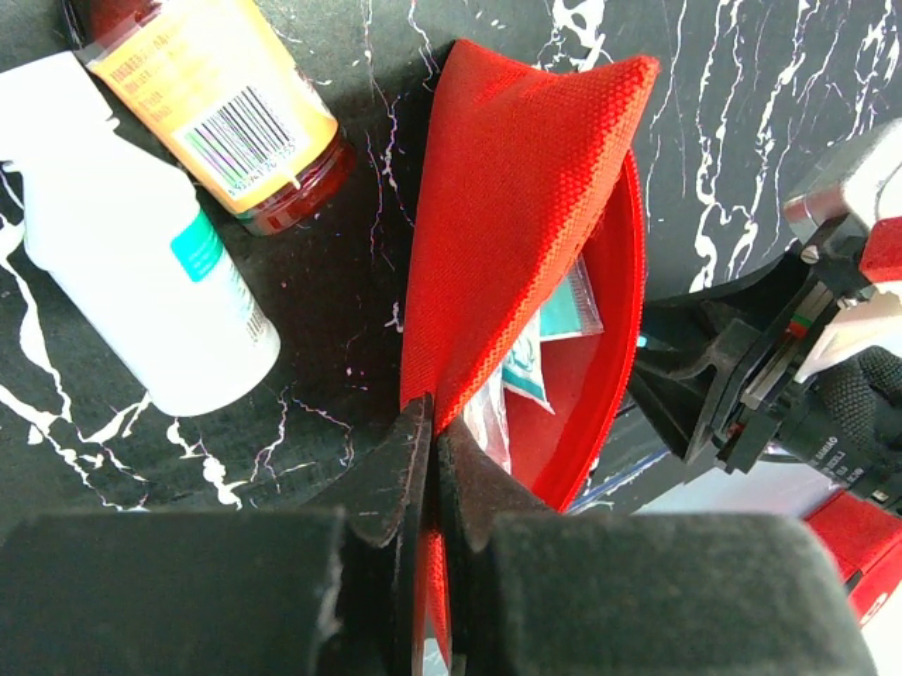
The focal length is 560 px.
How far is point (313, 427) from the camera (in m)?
0.251
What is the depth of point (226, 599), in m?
0.031
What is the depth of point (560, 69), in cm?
23.3
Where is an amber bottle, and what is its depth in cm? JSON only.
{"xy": [240, 99], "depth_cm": 13.8}
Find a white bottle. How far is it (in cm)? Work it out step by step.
Location: (127, 268)
Opposite edges: (62, 286), (188, 178)
Size in pixels = sqrt((188 - 62)^2 + (286 - 178)^2) = 166 px
Physical size ≈ 4.4 cm
Distance = focal length * physical size / size in pixels = 560 * 4.4 / 166 = 14.8 cm
